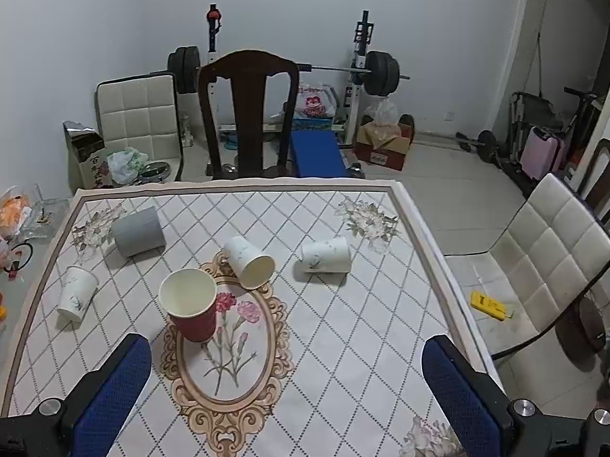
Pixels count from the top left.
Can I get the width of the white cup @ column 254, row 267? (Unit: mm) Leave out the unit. 64
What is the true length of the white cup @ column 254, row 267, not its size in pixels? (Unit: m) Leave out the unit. 0.101
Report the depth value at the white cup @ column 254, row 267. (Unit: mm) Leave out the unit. 564
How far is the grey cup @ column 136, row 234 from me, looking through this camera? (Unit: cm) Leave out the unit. 59.1
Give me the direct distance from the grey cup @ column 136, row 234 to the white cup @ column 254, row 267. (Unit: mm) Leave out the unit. 246
